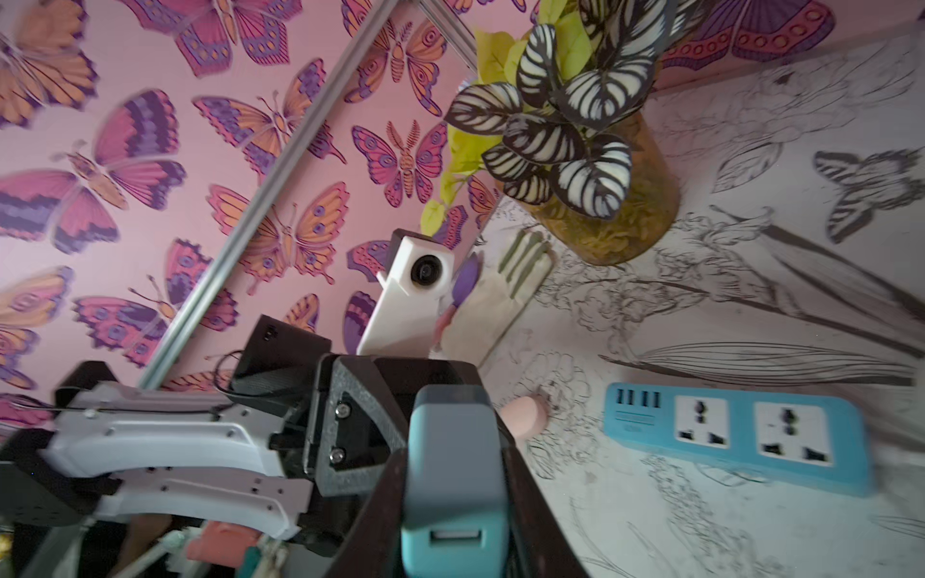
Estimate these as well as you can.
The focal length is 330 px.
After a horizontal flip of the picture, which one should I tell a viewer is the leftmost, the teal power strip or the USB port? The teal power strip
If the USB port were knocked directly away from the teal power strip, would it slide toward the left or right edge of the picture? Left
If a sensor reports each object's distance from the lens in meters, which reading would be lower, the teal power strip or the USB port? The USB port
